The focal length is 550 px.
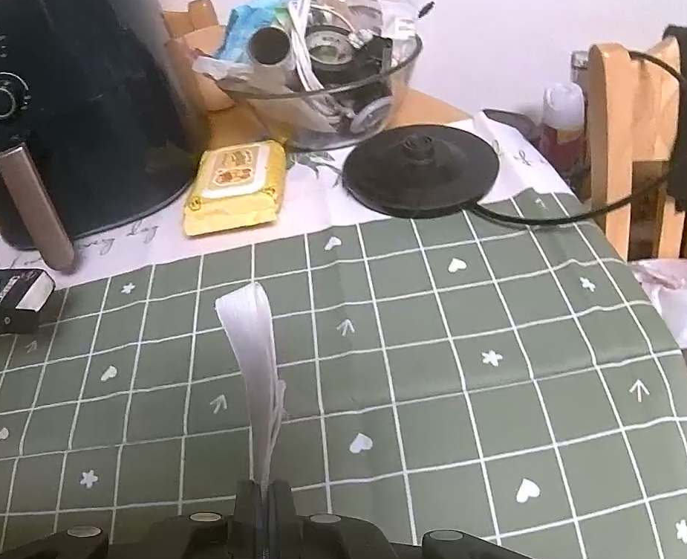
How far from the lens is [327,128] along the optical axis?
55.8 cm

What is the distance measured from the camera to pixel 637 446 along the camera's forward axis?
0.307 meters

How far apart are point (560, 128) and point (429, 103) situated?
0.783 ft

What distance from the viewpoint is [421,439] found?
33.5 centimetres

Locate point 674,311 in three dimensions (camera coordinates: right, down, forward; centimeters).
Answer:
(28.6, 1.7, 41.7)

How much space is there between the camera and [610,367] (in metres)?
0.351

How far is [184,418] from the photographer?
14.62 inches

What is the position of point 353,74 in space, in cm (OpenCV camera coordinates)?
(1.4, -19.6, 50.9)

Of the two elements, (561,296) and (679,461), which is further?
(561,296)

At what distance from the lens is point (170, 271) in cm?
49.3

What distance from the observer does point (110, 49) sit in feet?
1.485

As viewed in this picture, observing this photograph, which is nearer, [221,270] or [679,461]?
[679,461]

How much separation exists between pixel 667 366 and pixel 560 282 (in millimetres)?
107

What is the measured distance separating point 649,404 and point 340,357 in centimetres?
22.0

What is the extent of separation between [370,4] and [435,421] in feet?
1.530

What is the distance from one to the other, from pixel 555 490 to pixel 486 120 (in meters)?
0.413

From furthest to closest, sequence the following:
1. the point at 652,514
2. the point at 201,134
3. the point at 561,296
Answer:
the point at 201,134
the point at 561,296
the point at 652,514

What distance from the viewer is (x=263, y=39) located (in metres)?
0.401

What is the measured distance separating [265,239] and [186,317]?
10.5cm

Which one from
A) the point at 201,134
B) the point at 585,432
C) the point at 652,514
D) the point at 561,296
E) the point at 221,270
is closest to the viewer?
the point at 652,514

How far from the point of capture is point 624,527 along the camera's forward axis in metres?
0.272

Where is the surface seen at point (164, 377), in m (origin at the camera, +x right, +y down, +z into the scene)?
(-0.135, 0.073, 0.401)

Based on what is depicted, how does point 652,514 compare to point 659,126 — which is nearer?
point 652,514
